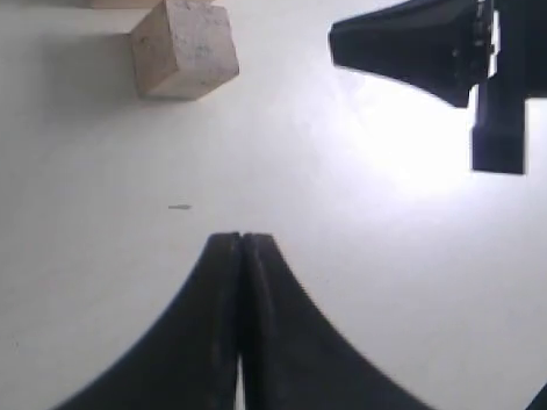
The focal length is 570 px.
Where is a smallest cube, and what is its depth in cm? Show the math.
Location: (185, 54)
Opposite edges: (134, 55), (233, 43)
Size in the image = √((233 − 134)² + (55 − 43)²) = 100 px
True size ≈ 5.3 cm
Distance from the camera = focal length × true size / size in the image = 570 × 5.3 / 100 = 30.2 cm
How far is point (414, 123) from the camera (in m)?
0.442
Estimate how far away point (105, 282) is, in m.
0.260
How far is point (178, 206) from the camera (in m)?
0.294
